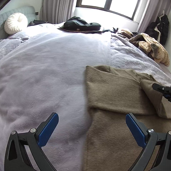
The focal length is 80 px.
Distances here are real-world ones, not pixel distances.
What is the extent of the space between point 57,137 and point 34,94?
0.381 ft

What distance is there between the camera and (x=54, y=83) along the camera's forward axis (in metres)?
0.208

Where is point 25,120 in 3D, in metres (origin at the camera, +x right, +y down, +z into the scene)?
(-0.134, 0.074, 0.129)

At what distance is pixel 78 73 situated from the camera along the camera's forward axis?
25.1 cm

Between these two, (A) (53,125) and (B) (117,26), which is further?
(B) (117,26)

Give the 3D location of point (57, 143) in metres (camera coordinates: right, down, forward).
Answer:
(-0.055, 0.108, 0.118)

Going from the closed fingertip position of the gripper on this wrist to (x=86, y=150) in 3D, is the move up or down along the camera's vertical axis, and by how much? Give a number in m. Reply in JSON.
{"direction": "down", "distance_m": 0.081}

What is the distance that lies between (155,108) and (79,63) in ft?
0.991

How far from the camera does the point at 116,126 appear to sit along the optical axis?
150 millimetres

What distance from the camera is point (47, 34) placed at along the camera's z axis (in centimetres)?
44.9

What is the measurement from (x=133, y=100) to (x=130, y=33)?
862 mm

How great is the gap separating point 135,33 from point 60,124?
1.056 m

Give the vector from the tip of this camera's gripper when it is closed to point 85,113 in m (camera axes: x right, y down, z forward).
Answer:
(-0.011, 0.020, 0.039)

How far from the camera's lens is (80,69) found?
26.5cm

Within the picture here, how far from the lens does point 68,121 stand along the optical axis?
150 mm

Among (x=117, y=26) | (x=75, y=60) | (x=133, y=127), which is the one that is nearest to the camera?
(x=133, y=127)

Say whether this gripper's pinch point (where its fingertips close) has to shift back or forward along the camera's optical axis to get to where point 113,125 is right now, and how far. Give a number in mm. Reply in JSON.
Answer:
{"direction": "forward", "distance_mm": 22}

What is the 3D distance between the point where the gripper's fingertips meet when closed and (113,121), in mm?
68

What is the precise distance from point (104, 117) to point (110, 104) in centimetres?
3.6

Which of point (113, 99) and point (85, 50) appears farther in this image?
point (85, 50)

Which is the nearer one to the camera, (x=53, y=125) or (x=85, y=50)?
(x=53, y=125)

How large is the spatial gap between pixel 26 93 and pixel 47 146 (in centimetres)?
13.6

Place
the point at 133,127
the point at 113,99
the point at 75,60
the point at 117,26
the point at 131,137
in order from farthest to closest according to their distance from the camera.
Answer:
the point at 117,26 > the point at 75,60 > the point at 113,99 > the point at 131,137 > the point at 133,127

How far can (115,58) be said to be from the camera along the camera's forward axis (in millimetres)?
344

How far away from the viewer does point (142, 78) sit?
0.272m

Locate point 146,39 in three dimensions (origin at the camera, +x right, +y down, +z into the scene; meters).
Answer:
(0.545, -0.443, 0.504)

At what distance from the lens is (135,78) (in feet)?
0.858
